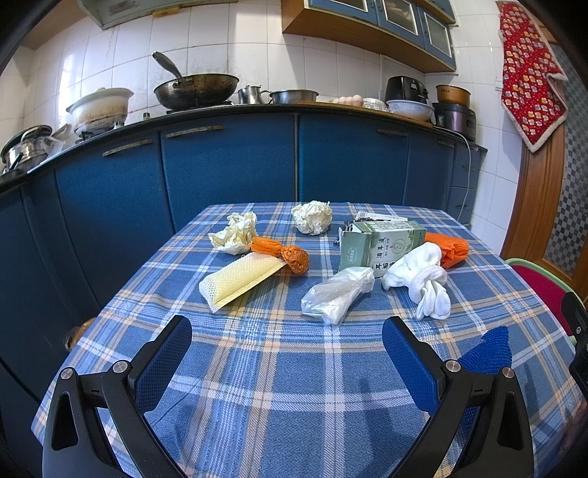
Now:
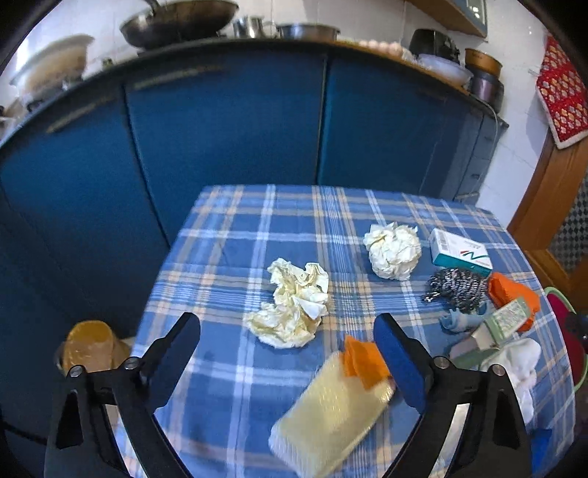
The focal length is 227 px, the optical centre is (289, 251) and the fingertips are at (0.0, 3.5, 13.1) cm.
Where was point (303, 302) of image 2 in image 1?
[239, 223]
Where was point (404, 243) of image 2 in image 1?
[313, 206]
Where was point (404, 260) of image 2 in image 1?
[310, 214]
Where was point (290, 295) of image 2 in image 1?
[234, 224]
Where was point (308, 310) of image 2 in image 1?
[241, 226]
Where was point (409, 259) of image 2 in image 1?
[314, 212]
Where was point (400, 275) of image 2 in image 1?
[313, 227]
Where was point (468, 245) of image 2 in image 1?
[388, 217]
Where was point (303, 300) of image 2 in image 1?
[239, 223]
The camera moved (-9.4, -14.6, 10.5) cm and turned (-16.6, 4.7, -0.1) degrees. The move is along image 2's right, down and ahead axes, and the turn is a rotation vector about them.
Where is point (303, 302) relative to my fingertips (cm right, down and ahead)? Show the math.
Match in image 1: (239, 223)
Lens distortion: small
With the camera's turn undone = (239, 223) rotated by (16.6, -4.7, 0.1) degrees = (214, 150)
Parallax in y = 150 − 302 = -152 px
Pixels from centre = 150 − 251 = -101 px
Depth = (focal length × move down − pixels from centre × move ahead) ÷ parallax = (227 × (-14.6) − (-101) × 10.5) ÷ (-152) = (-3314.2 − (-1060.5)) ÷ (-152) = -2253.7 ÷ (-152) = 14.8 cm
Right of the camera = (x − centre x) × depth ÷ focal length = (303 − 289) × 14.8 ÷ 227 = 0.9 cm
Down from the camera = (y − centre y) × depth ÷ focal length = (302 − 251) × 14.8 ÷ 227 = 3.3 cm
Offset = (right, down, depth) − fingertips = (0.9, 3.3, 14.8) − (0.0, 3.5, 13.1) = (0.9, -0.2, 1.7) cm
Between the fingers? no
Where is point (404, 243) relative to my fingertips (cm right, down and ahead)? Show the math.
Match in image 1: (313, 206)
Lens distortion: small
With the camera's turn undone = (313, 206) rotated by (16.6, -4.7, 0.1) degrees = (296, 132)
Parallax in y = 132 − 243 = -111 px
Pixels from centre = 132 − 251 = -119 px
Depth = (focal length × move down − pixels from centre × move ahead) ÷ parallax = (227 × (-14.6) − (-119) × 10.5) ÷ (-111) = (-3314.2 − (-1249.5)) ÷ (-111) = -2064.7 ÷ (-111) = 18.6 cm
Right of the camera ≈ 10.4 cm
Down from the camera ≈ -0.7 cm
Offset = (right, down, depth) − fingertips = (10.4, -0.7, 18.6) − (0.0, 3.5, 13.1) = (10.4, -4.2, 5.5) cm
Between the fingers? no
